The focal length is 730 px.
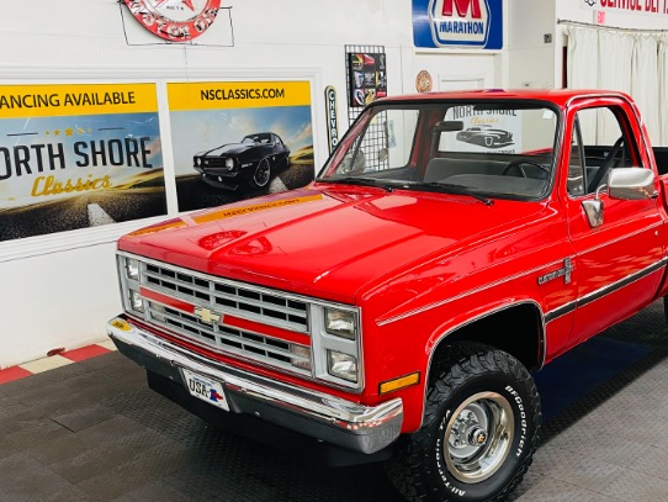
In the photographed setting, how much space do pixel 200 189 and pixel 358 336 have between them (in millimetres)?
4045

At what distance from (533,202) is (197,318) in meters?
1.61

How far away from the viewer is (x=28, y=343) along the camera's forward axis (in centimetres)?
550

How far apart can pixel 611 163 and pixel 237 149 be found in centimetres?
337

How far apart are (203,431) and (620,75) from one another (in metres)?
8.59

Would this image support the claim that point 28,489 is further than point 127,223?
No

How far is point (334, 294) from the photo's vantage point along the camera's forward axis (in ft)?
8.45

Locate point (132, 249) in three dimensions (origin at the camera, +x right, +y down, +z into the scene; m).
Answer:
(-0.94, -0.01, 3.53)

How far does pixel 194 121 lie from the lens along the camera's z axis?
6.15 m

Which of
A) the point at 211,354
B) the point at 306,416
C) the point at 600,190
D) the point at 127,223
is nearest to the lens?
the point at 306,416

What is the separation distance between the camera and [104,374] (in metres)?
5.13

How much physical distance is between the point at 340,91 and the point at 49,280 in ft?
10.6

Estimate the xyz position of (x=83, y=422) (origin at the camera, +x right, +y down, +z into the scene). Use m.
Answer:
(-1.44, 0.99, 4.35)

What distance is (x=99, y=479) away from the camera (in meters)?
3.68

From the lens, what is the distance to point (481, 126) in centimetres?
416

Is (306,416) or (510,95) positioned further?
(510,95)

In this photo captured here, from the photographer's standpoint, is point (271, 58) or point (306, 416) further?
point (271, 58)

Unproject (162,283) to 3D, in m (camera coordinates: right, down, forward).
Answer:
(-0.77, 0.14, 3.36)

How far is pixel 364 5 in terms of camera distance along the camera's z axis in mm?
7329

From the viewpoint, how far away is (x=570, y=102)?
12.1 feet

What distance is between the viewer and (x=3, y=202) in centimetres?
529

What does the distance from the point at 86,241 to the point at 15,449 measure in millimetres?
1999

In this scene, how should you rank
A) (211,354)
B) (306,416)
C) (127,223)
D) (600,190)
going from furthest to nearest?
(127,223), (600,190), (211,354), (306,416)
